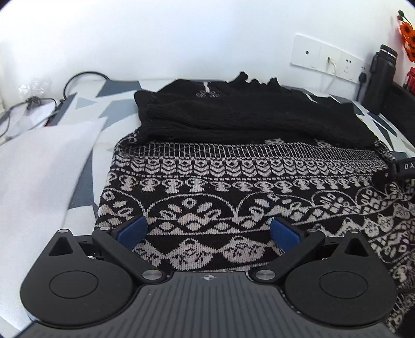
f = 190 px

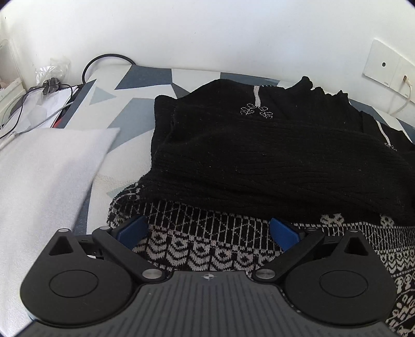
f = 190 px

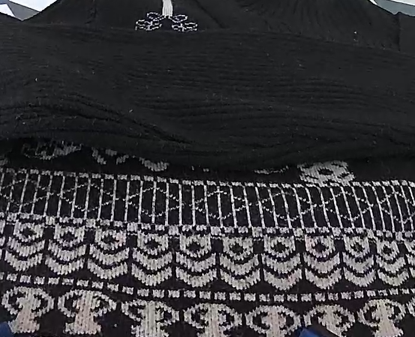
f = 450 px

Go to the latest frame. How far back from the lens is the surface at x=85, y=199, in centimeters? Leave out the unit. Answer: 18.3
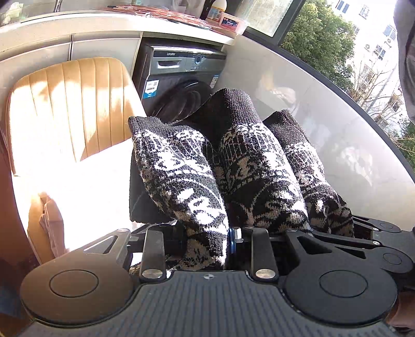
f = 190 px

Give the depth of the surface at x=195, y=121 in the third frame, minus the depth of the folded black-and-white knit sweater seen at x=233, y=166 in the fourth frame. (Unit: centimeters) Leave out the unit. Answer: 7.1
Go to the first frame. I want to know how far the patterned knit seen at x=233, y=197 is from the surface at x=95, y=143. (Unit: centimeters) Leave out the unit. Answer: 19.9
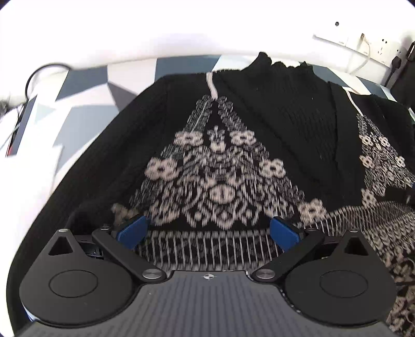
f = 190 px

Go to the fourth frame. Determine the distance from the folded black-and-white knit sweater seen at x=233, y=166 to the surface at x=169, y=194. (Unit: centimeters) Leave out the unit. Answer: 5.3
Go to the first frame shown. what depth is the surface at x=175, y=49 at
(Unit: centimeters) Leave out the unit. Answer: 38.1
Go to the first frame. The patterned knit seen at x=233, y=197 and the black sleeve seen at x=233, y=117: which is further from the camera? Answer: black sleeve
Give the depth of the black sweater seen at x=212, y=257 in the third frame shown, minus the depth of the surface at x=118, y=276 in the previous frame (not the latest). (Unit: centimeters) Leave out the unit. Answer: 11.6
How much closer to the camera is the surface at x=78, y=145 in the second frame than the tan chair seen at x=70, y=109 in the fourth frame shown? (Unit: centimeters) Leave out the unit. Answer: 20.4
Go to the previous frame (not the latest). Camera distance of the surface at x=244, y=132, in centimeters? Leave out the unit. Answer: 13.9
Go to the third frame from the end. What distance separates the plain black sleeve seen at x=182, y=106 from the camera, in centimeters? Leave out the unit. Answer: 20.3
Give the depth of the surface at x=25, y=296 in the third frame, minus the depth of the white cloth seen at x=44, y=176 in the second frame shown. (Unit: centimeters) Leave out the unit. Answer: -3.7
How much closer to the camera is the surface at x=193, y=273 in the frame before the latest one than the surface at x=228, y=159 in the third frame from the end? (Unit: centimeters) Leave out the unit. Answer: 13.9
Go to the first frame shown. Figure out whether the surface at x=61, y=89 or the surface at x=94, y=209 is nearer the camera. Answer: surface at x=94, y=209
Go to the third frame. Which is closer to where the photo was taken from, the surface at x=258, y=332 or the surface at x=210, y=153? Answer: surface at x=258, y=332
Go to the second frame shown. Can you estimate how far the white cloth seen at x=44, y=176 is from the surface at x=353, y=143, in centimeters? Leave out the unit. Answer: 38.2
